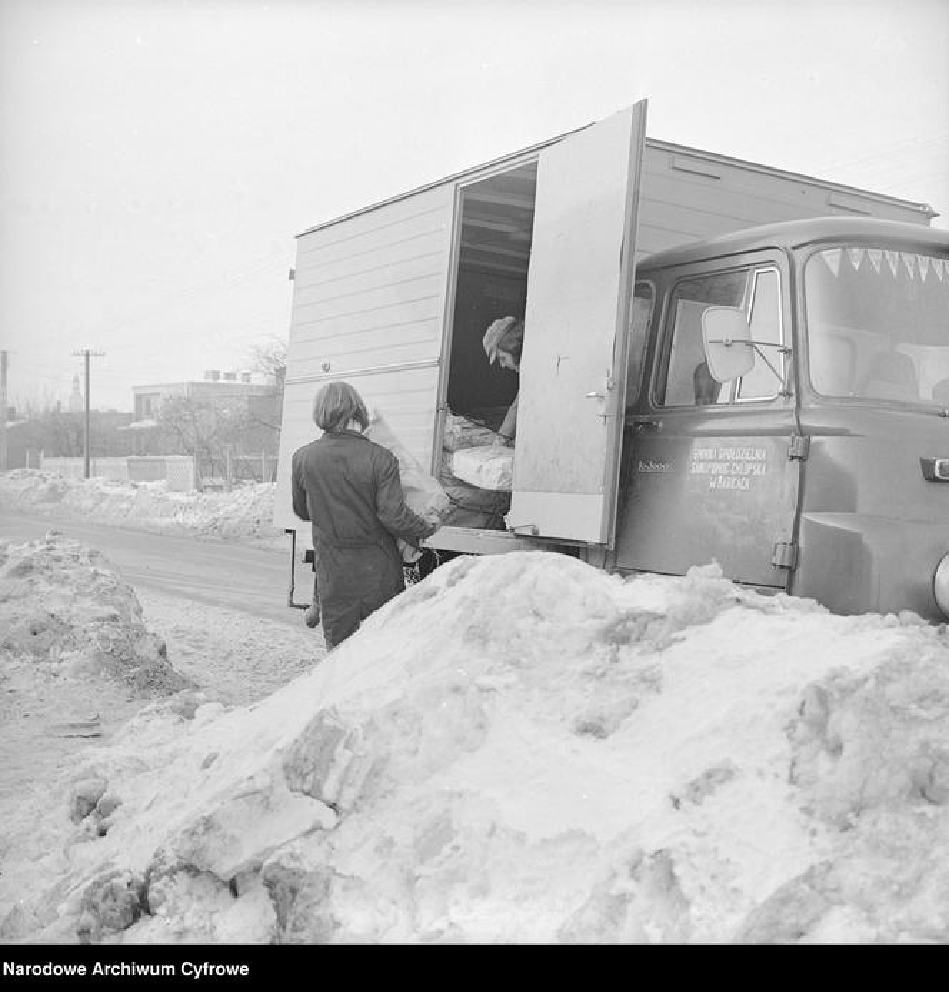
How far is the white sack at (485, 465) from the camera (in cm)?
716.0
